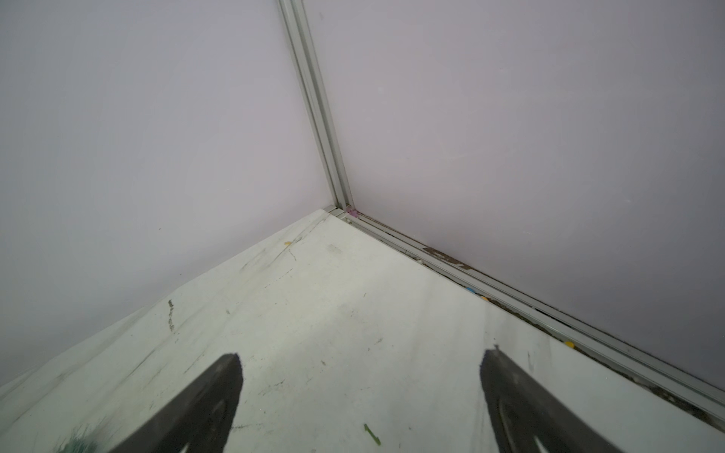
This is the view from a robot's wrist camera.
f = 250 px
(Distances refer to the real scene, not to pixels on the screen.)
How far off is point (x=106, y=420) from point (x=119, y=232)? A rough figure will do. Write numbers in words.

twenty-two centimetres

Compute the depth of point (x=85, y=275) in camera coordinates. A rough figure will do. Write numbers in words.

thirty-five centimetres

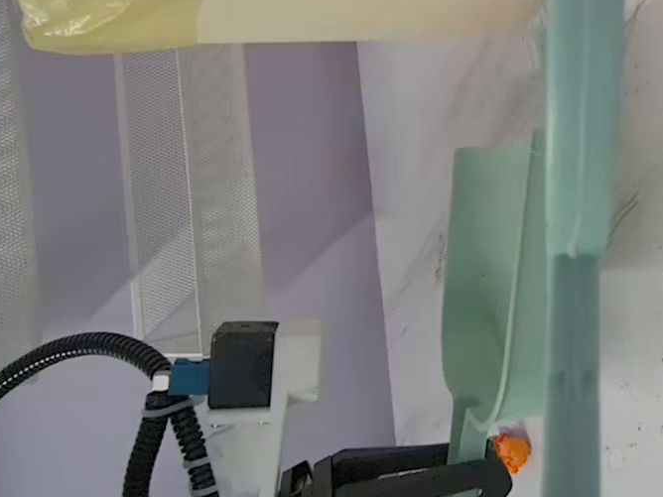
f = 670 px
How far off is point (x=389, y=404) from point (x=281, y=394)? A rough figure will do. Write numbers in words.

fifty-four centimetres

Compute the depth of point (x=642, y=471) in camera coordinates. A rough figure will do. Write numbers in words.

thirty-six centimetres

